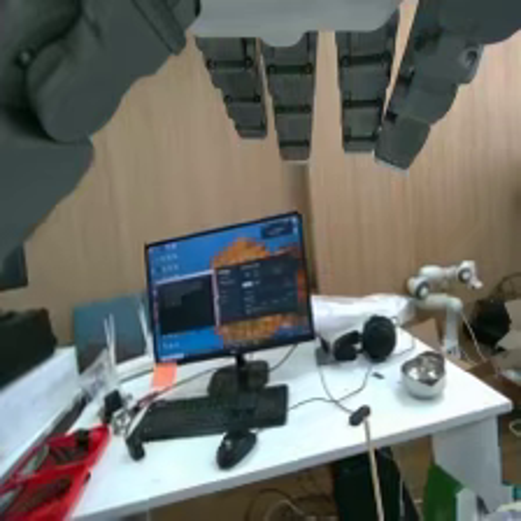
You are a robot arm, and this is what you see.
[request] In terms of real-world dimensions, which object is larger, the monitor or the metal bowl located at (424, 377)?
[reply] the monitor
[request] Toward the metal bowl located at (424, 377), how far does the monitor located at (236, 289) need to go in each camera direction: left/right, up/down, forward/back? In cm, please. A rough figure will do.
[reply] right: 50 cm, down: 15 cm and back: 27 cm
